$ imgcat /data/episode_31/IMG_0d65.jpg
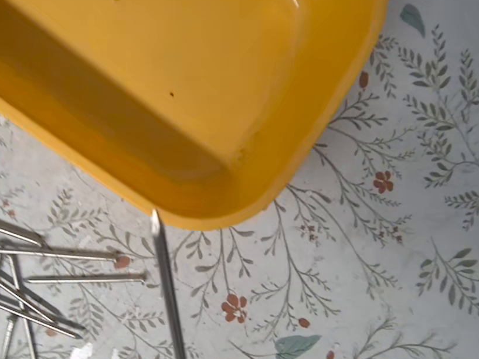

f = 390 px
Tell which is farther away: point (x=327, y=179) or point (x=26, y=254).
point (x=327, y=179)
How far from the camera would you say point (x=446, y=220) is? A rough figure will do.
30 centimetres
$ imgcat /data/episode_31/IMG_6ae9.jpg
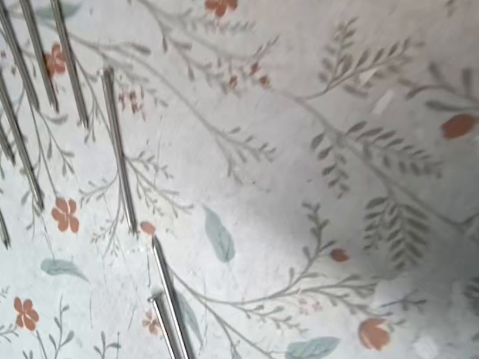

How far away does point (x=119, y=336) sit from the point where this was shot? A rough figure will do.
20 centimetres
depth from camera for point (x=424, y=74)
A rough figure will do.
16 centimetres
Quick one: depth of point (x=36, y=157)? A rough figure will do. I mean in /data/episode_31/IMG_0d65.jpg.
22 centimetres
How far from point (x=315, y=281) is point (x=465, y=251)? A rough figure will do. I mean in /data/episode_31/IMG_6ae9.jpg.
6 centimetres
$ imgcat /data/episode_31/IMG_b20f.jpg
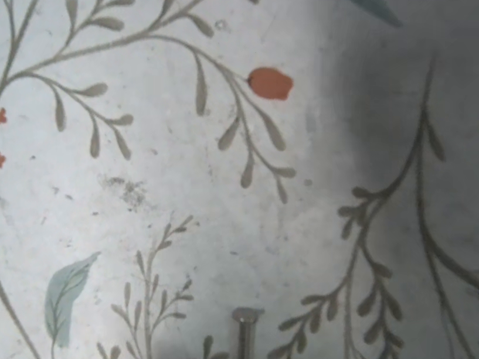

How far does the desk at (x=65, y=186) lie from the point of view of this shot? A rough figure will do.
10 centimetres
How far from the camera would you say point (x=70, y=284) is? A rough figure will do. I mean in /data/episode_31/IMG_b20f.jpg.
10 centimetres
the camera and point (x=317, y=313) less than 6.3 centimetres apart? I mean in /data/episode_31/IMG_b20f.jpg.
no
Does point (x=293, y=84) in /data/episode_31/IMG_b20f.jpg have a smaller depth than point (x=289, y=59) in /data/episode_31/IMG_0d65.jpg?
yes
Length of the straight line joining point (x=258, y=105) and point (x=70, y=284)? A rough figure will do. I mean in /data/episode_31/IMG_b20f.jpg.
7 centimetres
